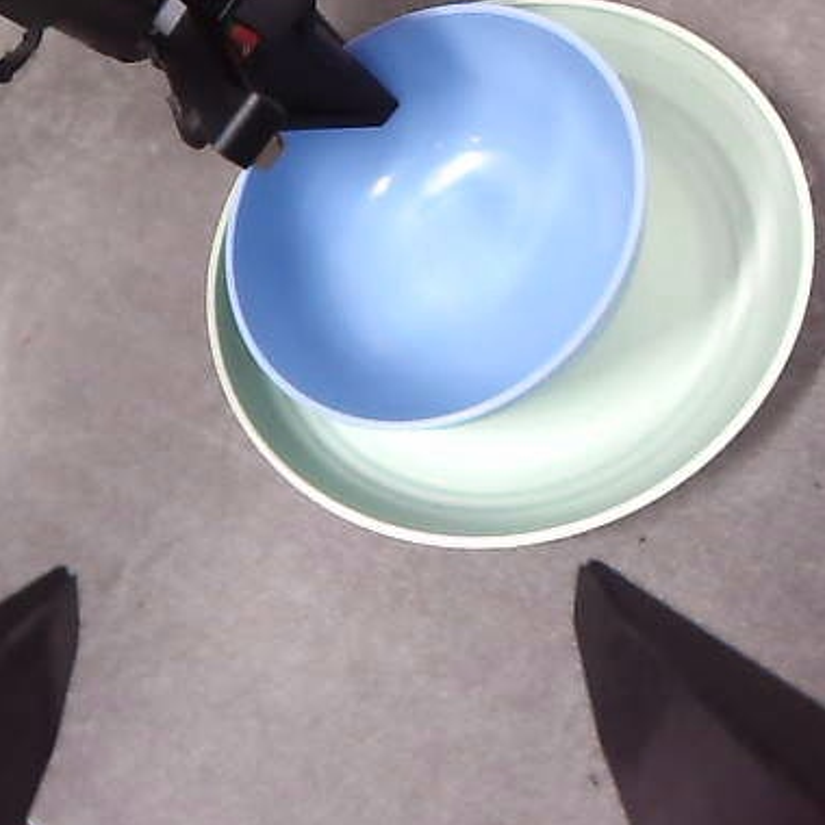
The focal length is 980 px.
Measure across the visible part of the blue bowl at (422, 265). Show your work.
Physical span: about 14.0 cm
Edges: (299, 399), (587, 48)
Span in pixels = sqrt((587 - 299)^2 + (399 - 48)^2) = 454 px
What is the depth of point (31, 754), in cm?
10.7
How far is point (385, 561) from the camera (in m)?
0.331
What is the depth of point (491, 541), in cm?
30.2
